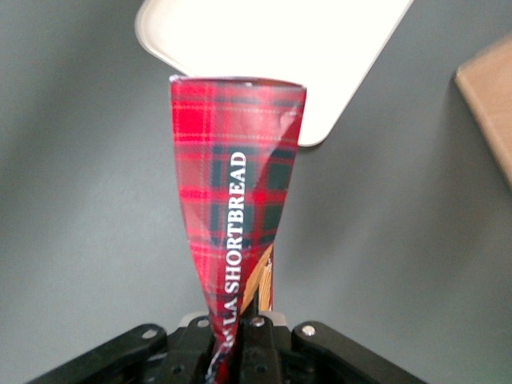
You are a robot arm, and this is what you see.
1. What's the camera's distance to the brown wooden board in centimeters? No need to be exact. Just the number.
38
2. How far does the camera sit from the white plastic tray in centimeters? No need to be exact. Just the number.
39
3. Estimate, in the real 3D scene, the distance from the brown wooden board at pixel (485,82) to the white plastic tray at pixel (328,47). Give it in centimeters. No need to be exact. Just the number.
19
